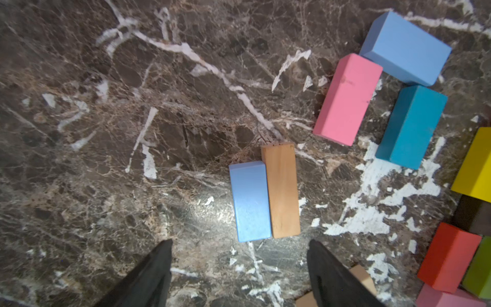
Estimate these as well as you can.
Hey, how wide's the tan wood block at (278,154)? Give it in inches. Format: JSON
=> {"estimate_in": 0.9}
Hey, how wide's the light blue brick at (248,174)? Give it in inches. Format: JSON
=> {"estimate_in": 1.1}
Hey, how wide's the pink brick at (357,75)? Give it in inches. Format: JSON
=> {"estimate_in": 1.3}
